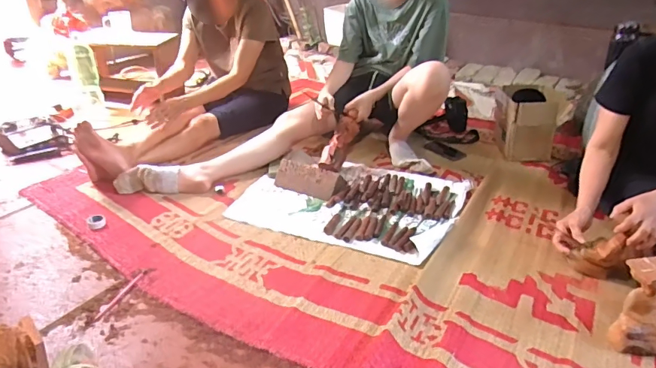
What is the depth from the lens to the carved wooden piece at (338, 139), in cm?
152.9
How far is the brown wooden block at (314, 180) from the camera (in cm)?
143.7
